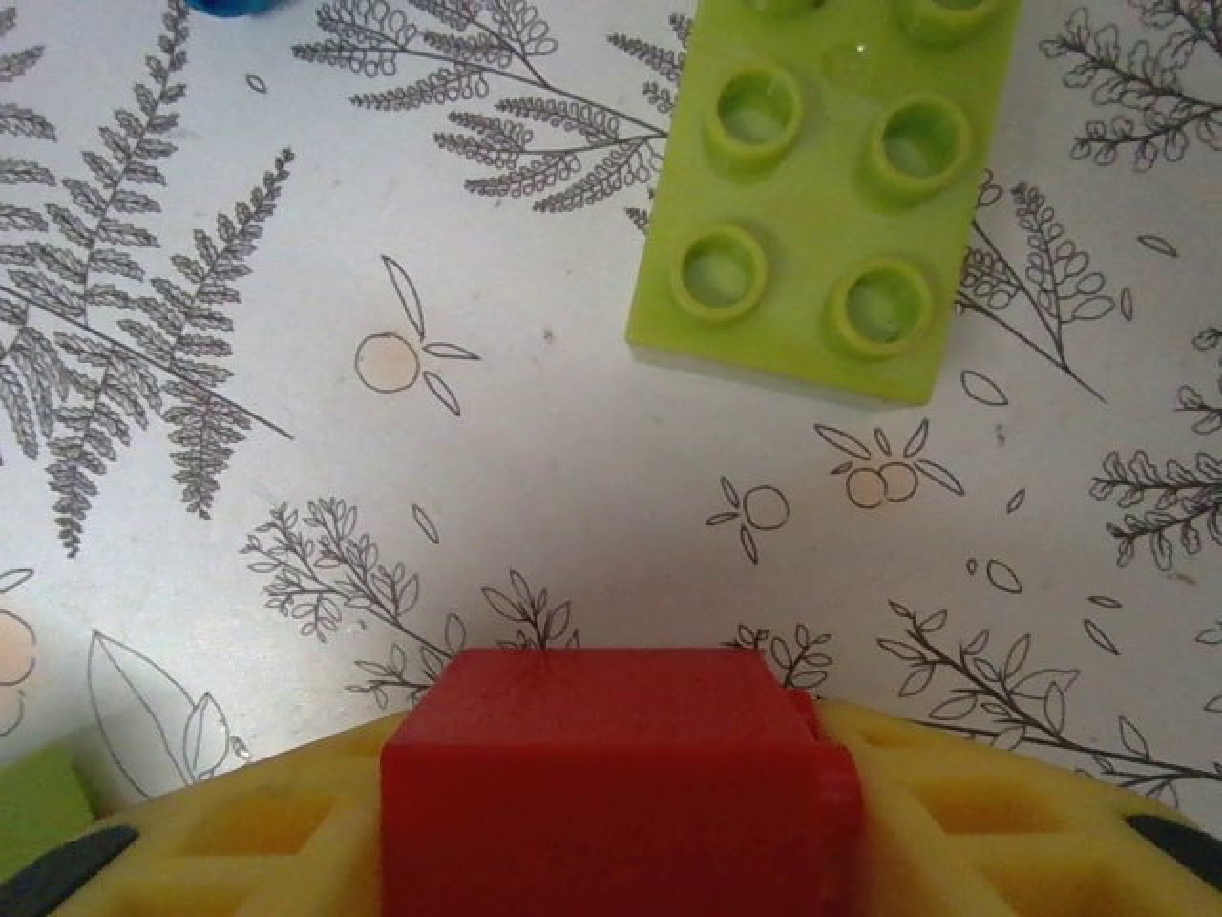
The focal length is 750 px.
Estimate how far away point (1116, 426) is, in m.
0.092
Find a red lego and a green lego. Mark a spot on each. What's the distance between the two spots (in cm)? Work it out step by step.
Red lego: at (562, 782), depth: about 6.5 cm
Green lego: at (829, 144), depth: about 7.4 cm
Offset in the image plane: about 6.5 cm
Depth offset = 7.4 - 6.5 = 0.9 cm
Total distance = sqrt(offset in the image plane^2 + depth offset^2) = sqrt(6.5^2 + 0.9^2) = 6.6 cm
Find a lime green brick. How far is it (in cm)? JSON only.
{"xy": [44, 807], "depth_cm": 9.2}
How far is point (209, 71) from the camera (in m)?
0.098
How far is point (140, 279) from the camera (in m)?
0.099
